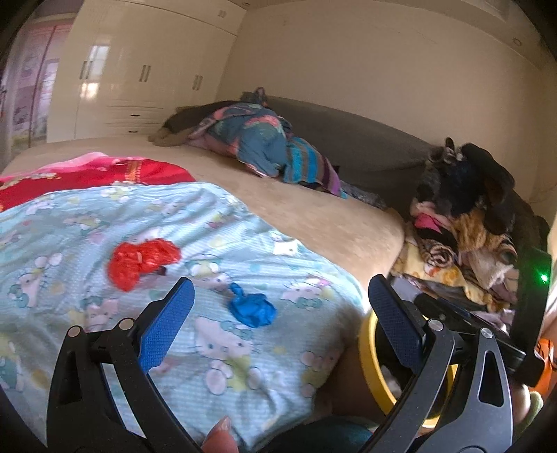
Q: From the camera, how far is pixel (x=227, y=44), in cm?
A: I'd estimate 230.2 cm.
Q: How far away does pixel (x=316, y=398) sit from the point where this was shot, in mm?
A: Close to 241 mm.
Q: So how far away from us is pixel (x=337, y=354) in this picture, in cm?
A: About 29.3 cm from the camera.
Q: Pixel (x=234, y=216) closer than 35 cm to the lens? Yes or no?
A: no
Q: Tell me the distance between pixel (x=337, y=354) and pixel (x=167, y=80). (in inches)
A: Approximately 120.5 in.
